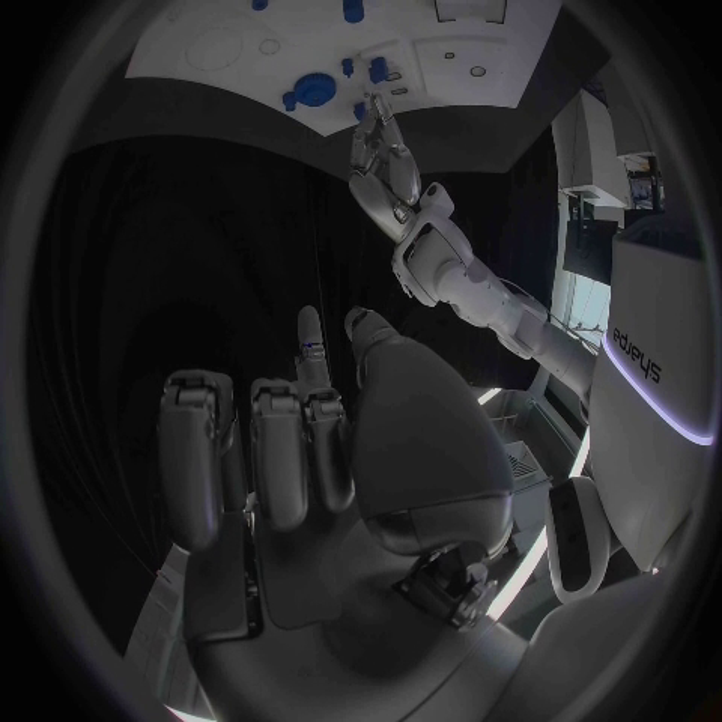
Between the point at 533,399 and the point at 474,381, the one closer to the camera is the point at 474,381.
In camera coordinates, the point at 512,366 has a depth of 4.1 feet.
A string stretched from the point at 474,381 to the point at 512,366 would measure 1.0 feet.
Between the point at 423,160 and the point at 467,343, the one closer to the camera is the point at 423,160.
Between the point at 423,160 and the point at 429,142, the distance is 0.5 feet.
